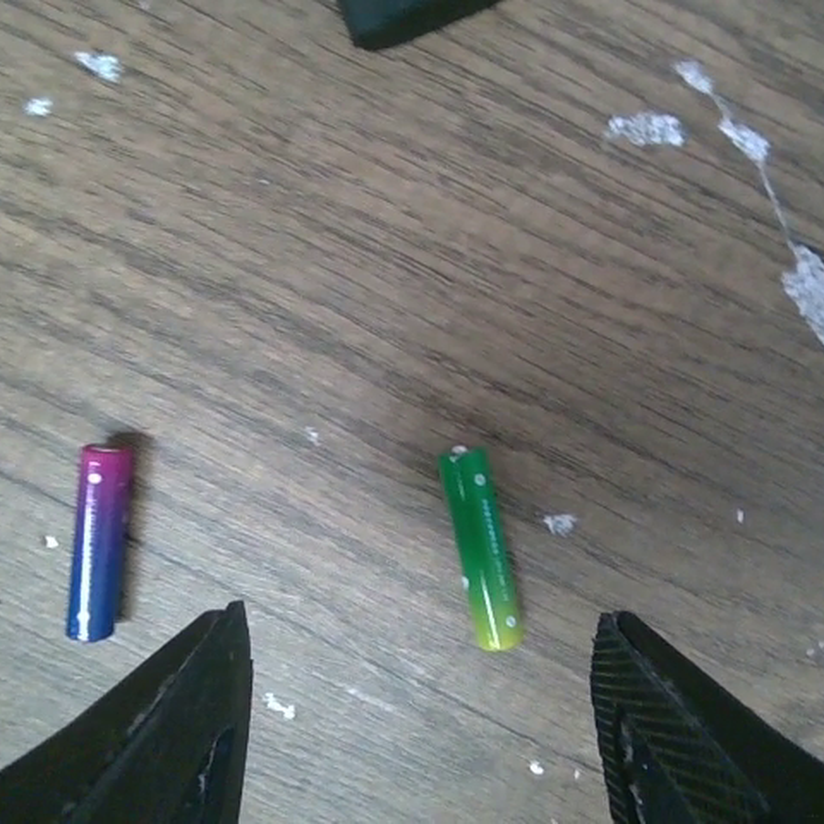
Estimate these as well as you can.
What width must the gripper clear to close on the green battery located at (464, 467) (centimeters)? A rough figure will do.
Something like 1 centimeter.
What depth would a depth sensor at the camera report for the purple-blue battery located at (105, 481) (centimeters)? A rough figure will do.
Roughly 14 centimeters from the viewpoint.
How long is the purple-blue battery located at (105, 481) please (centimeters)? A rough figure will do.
Roughly 4 centimeters at its longest.
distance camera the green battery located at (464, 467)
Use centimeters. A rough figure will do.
The depth is 14 centimeters.
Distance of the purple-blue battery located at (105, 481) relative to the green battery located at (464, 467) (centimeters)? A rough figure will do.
I'd say 8 centimeters.
